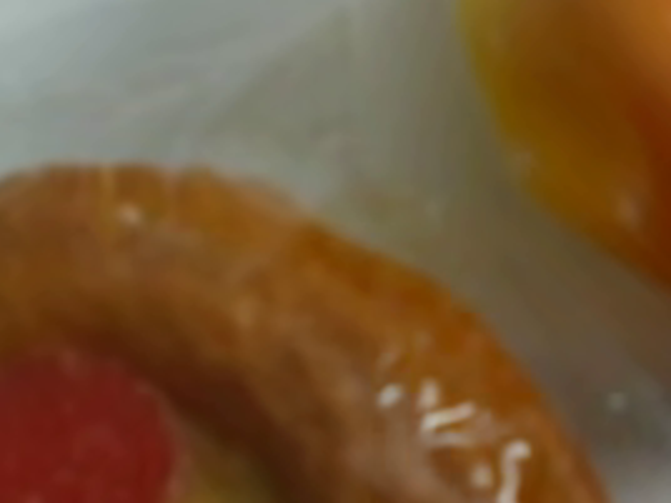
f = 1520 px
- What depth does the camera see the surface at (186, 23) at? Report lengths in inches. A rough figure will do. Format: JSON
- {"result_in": 5}
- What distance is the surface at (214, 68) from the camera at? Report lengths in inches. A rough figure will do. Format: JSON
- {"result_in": 5}
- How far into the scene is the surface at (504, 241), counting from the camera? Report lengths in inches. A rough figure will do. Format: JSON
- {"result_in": 5}
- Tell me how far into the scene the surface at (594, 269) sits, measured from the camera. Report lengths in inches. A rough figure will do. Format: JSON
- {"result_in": 5}
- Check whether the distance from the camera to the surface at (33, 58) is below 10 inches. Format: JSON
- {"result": true}
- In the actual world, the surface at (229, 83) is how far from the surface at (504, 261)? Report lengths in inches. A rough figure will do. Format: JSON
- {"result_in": 1}
